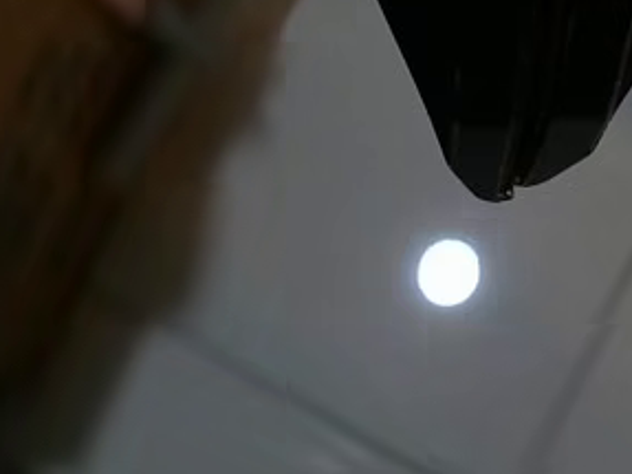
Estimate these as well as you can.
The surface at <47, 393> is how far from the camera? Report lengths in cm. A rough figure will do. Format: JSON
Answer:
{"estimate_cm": 78}
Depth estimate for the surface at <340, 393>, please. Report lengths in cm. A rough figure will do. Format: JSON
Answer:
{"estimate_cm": 66}
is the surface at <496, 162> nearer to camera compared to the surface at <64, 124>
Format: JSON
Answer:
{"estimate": true}
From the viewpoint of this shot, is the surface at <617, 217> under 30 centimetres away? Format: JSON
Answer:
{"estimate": false}
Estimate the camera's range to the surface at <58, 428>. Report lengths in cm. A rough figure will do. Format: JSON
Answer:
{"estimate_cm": 78}
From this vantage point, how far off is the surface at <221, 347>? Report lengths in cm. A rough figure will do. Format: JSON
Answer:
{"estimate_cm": 70}
